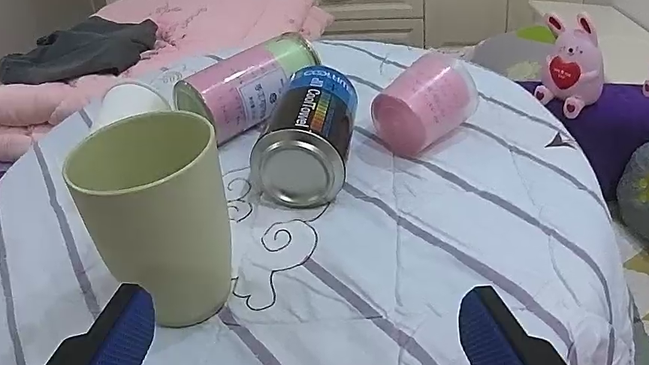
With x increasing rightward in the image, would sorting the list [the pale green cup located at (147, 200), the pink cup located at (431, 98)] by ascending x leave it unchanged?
yes

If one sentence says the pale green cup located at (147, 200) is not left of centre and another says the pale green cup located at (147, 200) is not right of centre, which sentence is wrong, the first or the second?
the first

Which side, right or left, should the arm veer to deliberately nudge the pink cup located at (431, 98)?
right

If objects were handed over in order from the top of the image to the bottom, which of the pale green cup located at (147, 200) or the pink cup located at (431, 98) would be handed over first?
the pink cup

